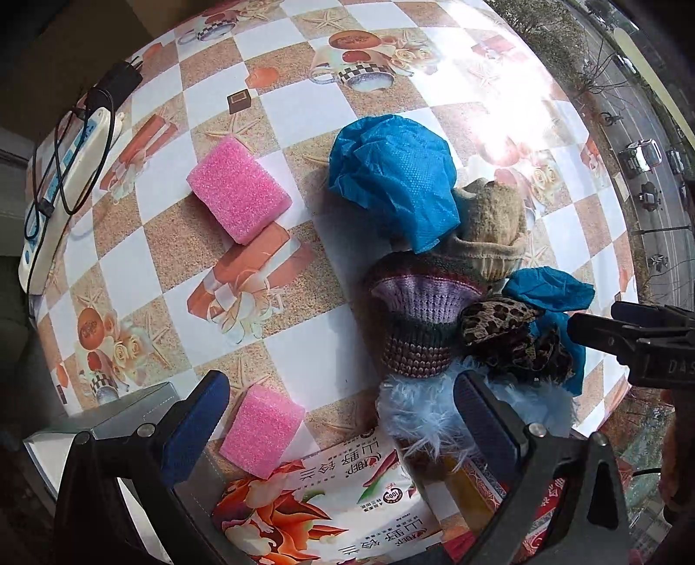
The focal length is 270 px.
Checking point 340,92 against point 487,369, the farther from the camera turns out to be point 340,92.
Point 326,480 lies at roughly 14.3 centimetres from the camera.
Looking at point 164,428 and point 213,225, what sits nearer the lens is point 164,428.
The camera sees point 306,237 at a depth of 18.0 centimetres.
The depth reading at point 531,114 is 18.1 centimetres.
